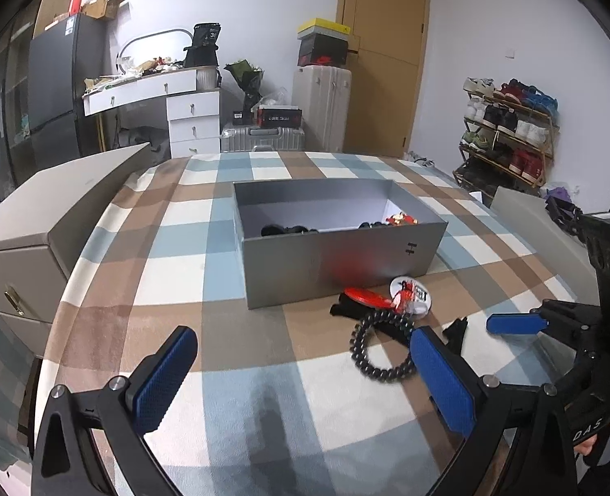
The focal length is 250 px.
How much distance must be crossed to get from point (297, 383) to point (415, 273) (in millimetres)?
157

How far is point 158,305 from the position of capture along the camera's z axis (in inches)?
6.96

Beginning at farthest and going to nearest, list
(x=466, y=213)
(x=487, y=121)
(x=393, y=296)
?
(x=487, y=121) → (x=466, y=213) → (x=393, y=296)

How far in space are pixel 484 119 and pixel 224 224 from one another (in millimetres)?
1605

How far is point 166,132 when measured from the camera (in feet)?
4.995

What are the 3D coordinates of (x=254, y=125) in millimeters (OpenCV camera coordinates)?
(-285, -699, 1295)

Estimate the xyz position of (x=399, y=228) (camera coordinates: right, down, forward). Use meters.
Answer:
(0.073, -0.016, 0.186)

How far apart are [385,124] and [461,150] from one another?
878 mm

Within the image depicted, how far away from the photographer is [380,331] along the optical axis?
18.0 cm

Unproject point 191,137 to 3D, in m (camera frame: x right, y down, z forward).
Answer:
(-0.717, -0.712, 1.375)

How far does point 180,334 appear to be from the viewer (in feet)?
0.308

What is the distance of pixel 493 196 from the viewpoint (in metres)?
1.223

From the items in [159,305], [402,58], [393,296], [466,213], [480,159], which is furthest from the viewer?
[402,58]

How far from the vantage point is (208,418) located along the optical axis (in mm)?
114

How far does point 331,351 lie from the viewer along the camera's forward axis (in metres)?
0.164

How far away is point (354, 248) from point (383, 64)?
232.0 cm

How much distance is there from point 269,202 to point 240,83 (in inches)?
66.68

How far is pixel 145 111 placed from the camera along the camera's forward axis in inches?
57.56

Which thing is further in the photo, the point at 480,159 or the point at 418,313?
the point at 480,159

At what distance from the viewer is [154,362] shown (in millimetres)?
72

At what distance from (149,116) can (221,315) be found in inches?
80.91

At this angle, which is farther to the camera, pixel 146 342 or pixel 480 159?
pixel 480 159

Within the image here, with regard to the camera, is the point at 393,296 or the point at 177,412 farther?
the point at 393,296
